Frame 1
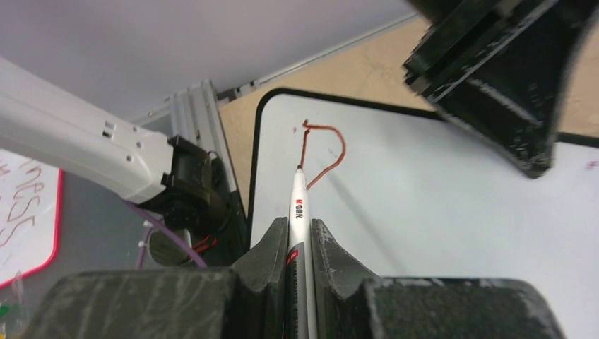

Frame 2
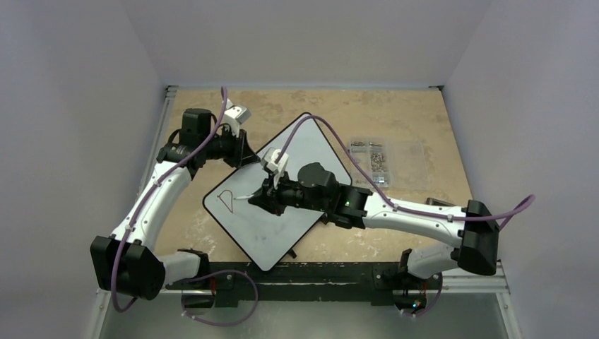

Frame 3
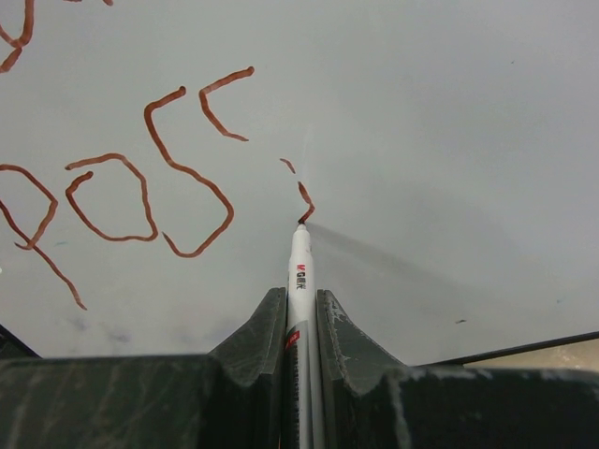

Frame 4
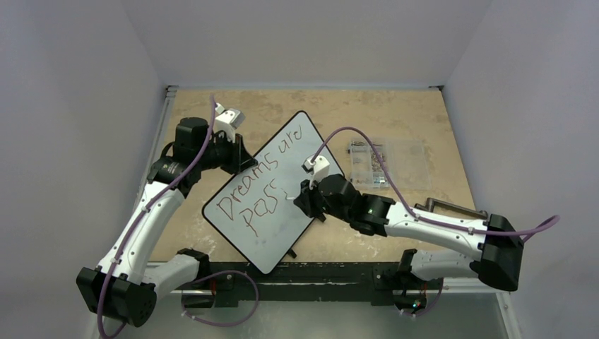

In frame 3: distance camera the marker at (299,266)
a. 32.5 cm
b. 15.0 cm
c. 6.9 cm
b
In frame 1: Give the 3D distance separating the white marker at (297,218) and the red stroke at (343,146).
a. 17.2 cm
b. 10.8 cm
b
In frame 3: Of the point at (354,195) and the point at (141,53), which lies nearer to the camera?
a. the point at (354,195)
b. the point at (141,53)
b
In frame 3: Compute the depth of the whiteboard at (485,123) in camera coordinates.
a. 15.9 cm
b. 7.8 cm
a
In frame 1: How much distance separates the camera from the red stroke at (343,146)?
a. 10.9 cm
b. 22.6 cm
b
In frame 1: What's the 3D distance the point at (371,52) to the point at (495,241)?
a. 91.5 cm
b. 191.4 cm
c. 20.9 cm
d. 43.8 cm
d
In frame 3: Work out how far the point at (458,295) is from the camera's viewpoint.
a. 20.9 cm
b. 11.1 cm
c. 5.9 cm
a
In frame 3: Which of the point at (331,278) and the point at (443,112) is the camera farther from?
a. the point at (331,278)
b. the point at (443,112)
a
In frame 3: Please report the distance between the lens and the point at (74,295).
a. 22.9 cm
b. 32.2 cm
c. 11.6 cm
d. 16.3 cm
a
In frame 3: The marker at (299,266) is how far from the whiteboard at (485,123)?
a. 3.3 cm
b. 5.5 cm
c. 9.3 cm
c
